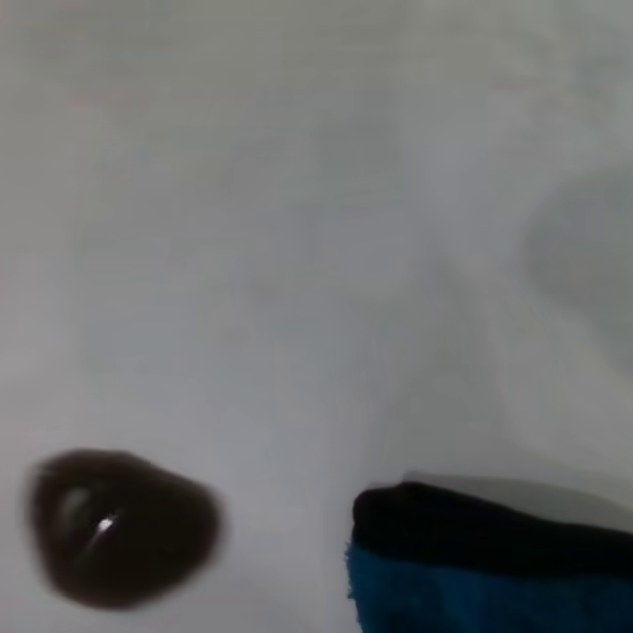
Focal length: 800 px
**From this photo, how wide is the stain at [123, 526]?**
47mm

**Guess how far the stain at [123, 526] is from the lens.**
201mm

